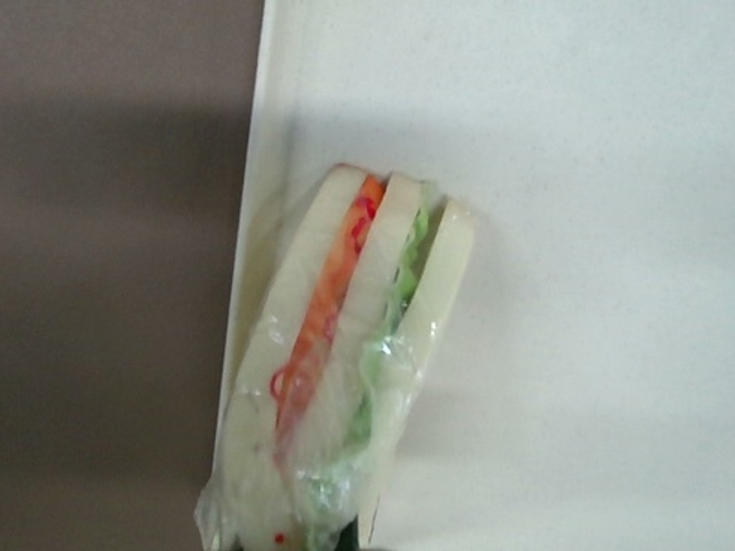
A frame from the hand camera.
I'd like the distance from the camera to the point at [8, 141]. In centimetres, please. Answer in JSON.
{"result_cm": 20.5}
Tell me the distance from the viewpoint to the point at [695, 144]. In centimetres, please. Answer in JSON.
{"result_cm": 18.7}
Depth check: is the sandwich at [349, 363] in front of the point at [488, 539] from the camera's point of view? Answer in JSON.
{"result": true}
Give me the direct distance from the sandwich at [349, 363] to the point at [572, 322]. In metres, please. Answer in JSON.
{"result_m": 0.092}
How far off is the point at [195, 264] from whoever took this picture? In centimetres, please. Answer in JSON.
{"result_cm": 21.3}
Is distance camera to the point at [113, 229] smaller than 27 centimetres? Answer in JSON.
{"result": true}
